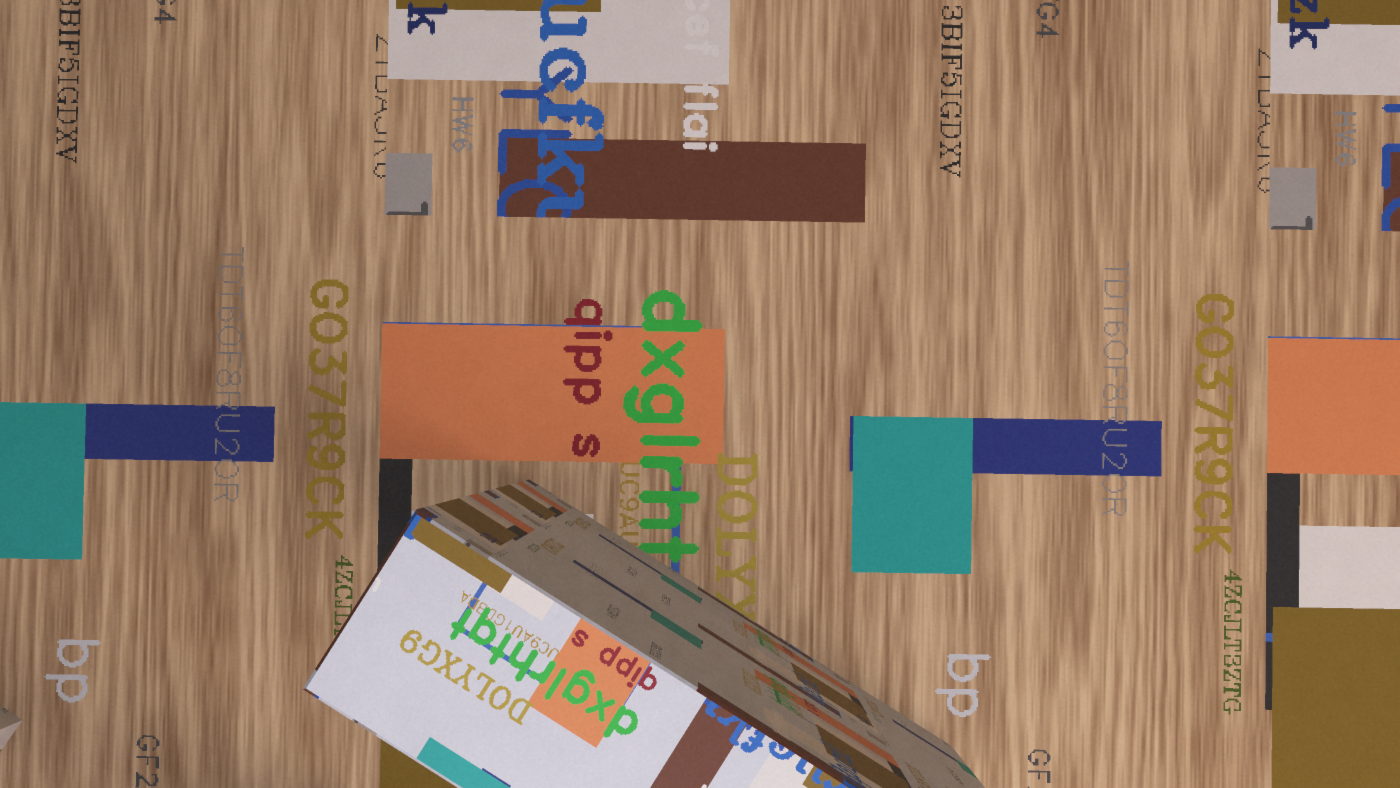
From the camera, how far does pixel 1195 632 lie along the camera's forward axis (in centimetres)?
67.2

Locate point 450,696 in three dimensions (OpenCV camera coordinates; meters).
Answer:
(-0.059, 0.072, 0.400)

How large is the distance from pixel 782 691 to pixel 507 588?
0.13 m

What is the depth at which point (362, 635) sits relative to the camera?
401 millimetres

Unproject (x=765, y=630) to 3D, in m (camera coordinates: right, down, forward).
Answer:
(0.026, 0.093, 0.662)

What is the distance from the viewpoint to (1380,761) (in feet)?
2.20

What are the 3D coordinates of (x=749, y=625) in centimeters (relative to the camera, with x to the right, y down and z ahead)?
(1.9, 8.8, 64.0)

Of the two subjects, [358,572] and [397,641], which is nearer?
[397,641]

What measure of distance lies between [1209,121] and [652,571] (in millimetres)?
289

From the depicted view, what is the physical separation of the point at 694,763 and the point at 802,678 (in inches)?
6.86

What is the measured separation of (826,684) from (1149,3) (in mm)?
304

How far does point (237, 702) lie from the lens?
671 mm

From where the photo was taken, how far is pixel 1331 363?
0.68m

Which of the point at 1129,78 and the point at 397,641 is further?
the point at 1129,78

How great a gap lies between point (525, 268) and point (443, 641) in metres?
0.30

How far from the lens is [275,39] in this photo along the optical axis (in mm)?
678

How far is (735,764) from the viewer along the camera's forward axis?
400 mm

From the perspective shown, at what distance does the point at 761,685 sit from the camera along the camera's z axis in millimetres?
482

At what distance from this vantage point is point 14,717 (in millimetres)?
668

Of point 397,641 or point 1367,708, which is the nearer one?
point 397,641

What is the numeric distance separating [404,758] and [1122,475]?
30.7 centimetres
